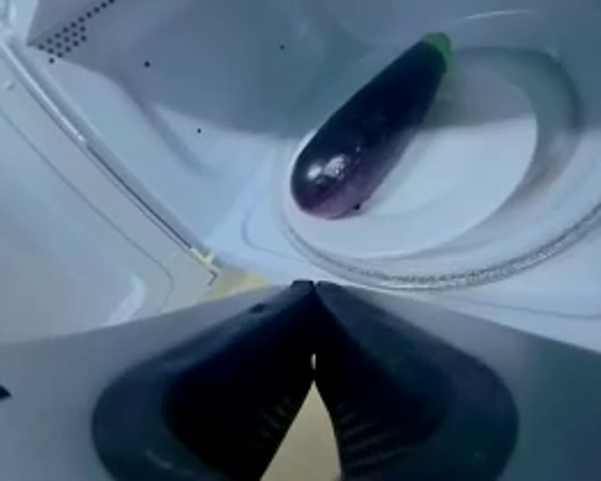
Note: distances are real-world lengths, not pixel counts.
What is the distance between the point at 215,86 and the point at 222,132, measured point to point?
0.038 m
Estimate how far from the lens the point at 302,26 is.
0.298 m
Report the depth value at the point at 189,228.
0.255 m
